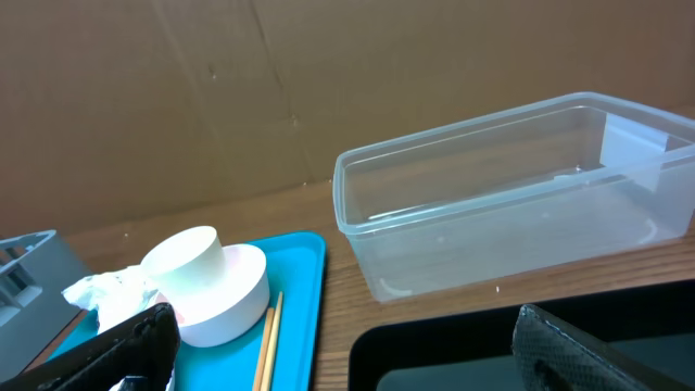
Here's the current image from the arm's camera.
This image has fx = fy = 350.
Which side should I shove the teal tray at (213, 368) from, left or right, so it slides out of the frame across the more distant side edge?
left
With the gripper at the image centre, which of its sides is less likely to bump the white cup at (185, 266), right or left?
right
